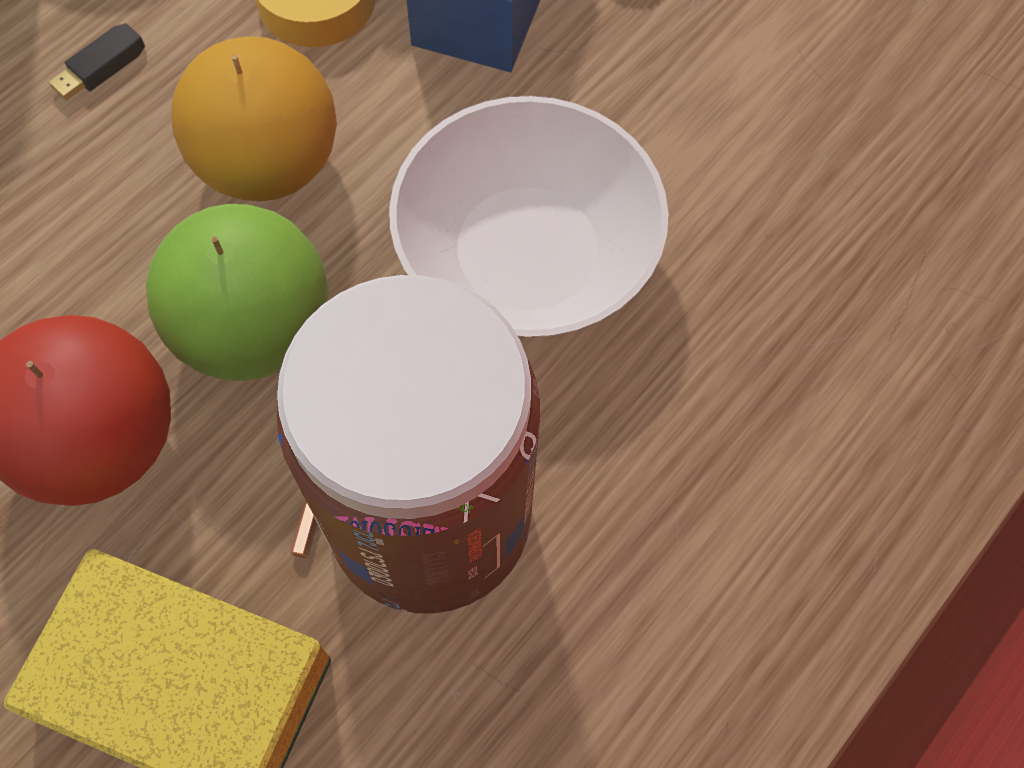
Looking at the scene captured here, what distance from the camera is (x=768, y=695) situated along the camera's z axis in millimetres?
458

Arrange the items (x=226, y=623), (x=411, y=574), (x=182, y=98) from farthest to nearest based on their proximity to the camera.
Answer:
(x=182, y=98), (x=226, y=623), (x=411, y=574)

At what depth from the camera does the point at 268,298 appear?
0.456 m

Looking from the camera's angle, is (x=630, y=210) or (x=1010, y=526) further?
(x=1010, y=526)

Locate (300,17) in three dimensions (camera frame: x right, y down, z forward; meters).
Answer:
(-0.105, -0.182, 0.566)

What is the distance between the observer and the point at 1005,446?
1.643 ft

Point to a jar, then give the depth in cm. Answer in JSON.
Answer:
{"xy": [413, 439], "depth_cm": 34.8}

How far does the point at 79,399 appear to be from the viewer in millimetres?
431

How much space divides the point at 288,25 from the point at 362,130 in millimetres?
66

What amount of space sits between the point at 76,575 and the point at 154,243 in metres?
0.170

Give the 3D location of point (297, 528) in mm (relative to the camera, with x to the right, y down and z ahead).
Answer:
(-90, 61, 478)

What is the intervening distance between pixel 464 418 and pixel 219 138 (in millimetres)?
214

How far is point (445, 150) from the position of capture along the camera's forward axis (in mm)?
527

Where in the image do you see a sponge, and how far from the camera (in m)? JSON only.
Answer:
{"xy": [167, 673], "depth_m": 0.425}

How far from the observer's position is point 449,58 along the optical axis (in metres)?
0.580

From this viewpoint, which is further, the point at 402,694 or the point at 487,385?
the point at 402,694

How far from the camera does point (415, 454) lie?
0.346 metres

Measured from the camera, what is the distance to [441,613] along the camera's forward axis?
1.540 ft

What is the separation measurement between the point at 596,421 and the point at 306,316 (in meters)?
0.134
